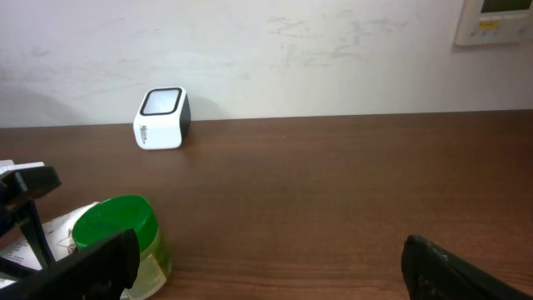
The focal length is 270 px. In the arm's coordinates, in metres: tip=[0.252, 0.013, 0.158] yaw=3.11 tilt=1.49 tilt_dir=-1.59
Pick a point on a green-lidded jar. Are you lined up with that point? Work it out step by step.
Green-lidded jar: pixel (125, 212)
Spot straight below the gripper: below the image
Gap right in the image ≈ -0.135 m
Gap up in the image ≈ 0.118 m
Image right, in the arm's axes = (cos(yaw), sin(yaw)) = (cos(3.11), sin(3.11)) = (-1.000, 0.032)
Image up, in the arm's axes = (-sin(yaw), cos(yaw)) = (-0.032, -1.000)
Move = gap right * image right + gap up * image up = -0.135 * (-1.000, 0.032) + 0.118 * (-0.032, -1.000) = (0.131, -0.122) m
Target = tip + move = (0.252, 0.013) + (0.131, -0.122) = (0.383, -0.109) m
Length of the move = sqrt(0.131^2 + (-0.122)^2) = 0.179 m
Lined up (within 0.02 m)? 0.179 >= 0.02, so no
